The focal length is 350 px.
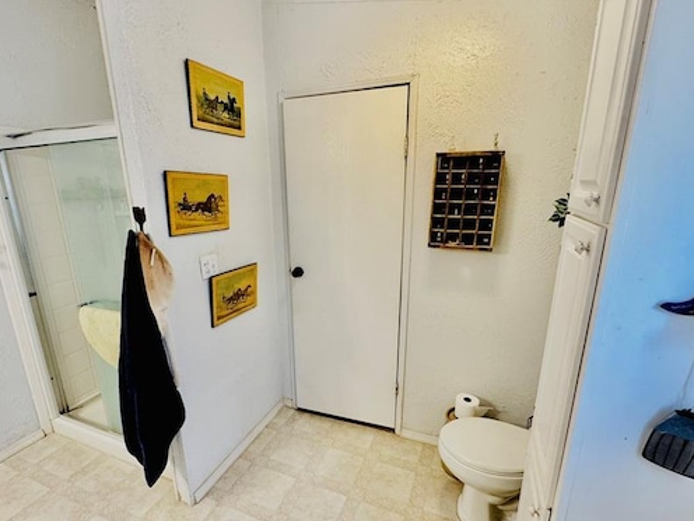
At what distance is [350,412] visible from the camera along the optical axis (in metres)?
2.27

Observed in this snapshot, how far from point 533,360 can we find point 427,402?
0.63 metres

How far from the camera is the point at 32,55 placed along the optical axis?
1868 millimetres

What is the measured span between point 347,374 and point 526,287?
1138 millimetres

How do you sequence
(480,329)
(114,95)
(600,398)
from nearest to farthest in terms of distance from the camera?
(600,398), (114,95), (480,329)

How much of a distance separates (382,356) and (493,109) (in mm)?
1411

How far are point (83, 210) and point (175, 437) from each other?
1399mm

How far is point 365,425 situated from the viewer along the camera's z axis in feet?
7.44

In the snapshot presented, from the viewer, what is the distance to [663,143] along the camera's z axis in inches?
28.6

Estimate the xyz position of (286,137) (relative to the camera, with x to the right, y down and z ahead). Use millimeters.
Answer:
(-360, -695, 2061)

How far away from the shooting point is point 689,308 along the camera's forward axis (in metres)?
0.74

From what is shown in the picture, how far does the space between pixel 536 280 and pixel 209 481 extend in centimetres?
195

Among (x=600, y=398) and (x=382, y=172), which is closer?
(x=600, y=398)

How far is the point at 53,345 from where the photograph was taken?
2.08m

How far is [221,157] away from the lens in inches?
68.4

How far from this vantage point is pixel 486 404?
2009 millimetres

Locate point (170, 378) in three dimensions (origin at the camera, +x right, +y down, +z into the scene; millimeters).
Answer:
(-758, 506, 1423)

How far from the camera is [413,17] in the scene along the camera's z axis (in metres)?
1.79

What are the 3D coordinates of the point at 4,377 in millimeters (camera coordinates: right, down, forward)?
(-1938, 662, 1820)

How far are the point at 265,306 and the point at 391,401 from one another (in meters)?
0.98

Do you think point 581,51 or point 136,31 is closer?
point 136,31

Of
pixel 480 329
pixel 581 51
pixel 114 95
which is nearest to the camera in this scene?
pixel 114 95

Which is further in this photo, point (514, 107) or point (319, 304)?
point (319, 304)
